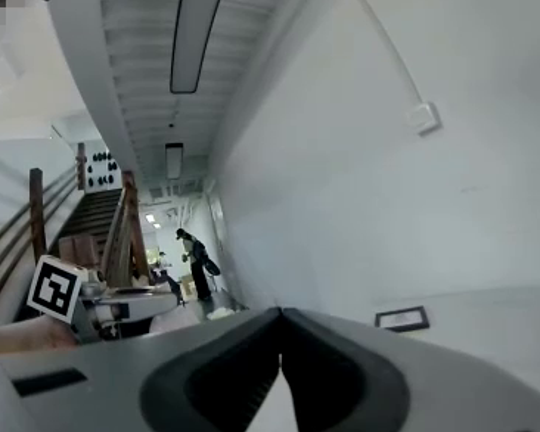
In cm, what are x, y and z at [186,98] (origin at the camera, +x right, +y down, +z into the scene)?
(-85.7, -117.2, 200.2)

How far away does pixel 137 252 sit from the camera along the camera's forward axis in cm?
269.8

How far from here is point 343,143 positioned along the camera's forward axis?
973 mm

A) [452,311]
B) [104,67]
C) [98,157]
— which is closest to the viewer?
[452,311]

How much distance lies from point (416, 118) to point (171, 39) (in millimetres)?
1672

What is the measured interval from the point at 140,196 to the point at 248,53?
3510 millimetres

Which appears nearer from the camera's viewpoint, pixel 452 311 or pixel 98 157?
pixel 452 311

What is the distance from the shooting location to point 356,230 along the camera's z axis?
1.018 m

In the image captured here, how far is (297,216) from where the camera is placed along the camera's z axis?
146.6 cm

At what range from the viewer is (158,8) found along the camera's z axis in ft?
3.238

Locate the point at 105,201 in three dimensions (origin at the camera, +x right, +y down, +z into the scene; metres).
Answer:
(-3.325, -0.249, 3.971)

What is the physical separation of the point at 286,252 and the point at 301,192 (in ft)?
1.813

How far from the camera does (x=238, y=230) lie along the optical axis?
2.775m

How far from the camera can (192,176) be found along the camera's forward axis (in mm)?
3809

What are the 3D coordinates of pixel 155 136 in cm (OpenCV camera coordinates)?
(-146.5, -98.8, 256.7)

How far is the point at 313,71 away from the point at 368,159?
0.588 meters

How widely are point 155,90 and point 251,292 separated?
99.20 inches

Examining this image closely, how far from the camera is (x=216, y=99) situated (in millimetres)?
2155

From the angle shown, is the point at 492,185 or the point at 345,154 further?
the point at 345,154

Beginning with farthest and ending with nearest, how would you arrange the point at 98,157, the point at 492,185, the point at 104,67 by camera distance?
the point at 98,157 → the point at 104,67 → the point at 492,185

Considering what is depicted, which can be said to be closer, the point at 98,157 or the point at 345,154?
the point at 345,154

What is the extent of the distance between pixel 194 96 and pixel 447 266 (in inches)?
94.23

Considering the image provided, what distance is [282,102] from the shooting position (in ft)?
4.413
